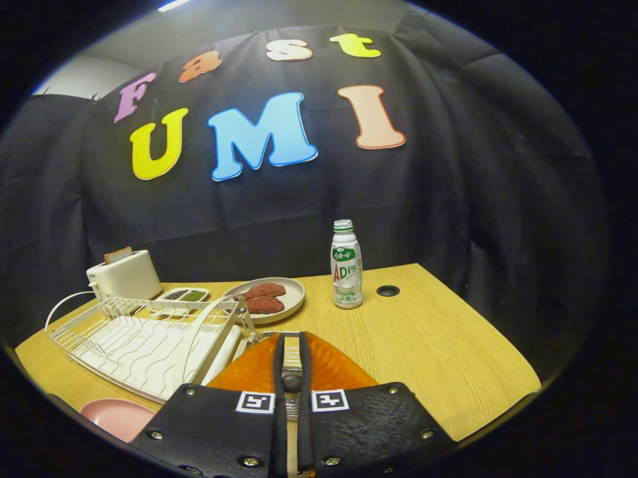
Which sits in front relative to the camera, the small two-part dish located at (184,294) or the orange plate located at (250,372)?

orange plate

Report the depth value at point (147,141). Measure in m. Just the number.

0.575

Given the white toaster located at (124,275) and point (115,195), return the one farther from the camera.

point (115,195)

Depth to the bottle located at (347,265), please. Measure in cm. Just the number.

39.5

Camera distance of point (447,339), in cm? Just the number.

25.8

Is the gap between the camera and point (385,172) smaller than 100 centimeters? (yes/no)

Yes.

